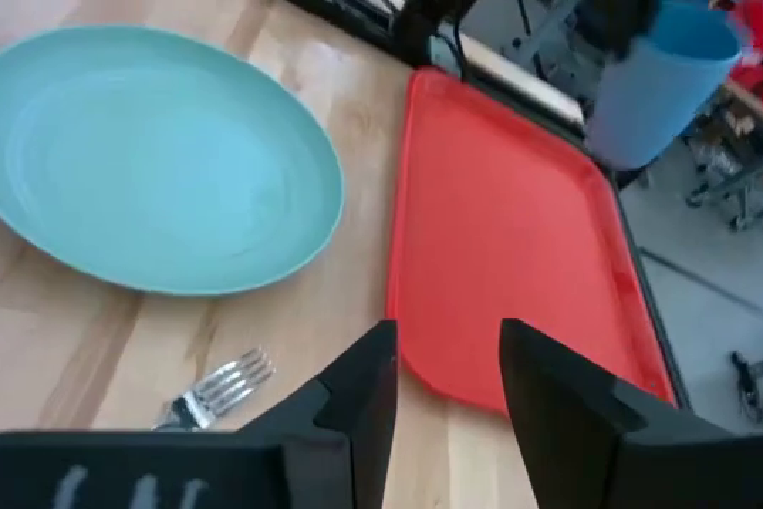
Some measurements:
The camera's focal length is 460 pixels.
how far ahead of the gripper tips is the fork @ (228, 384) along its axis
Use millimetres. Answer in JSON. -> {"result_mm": 146}
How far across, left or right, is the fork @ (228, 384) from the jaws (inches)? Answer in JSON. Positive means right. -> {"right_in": -4.8}
